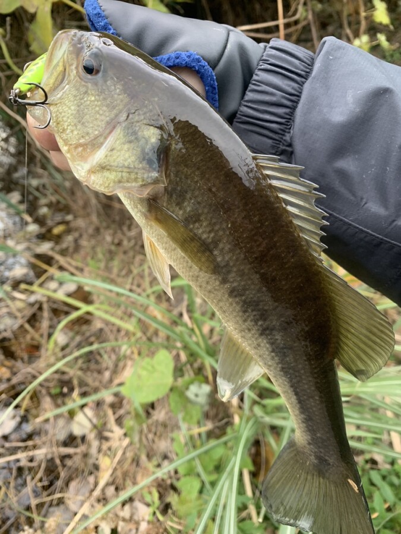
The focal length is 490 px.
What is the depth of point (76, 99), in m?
0.296
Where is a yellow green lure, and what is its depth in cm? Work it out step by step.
Position in the image: (31, 75)
Edges: (17, 94), (46, 52)
Apparent size = sqrt((46 - 17)^2 + (94 - 52)^2) = 51 px
Physical size ≈ 3.2 cm
Distance = focal length * physical size / apparent size = 490 * 3.2 / 51 = 30.7 cm
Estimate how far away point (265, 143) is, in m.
0.393
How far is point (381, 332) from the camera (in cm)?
30.3
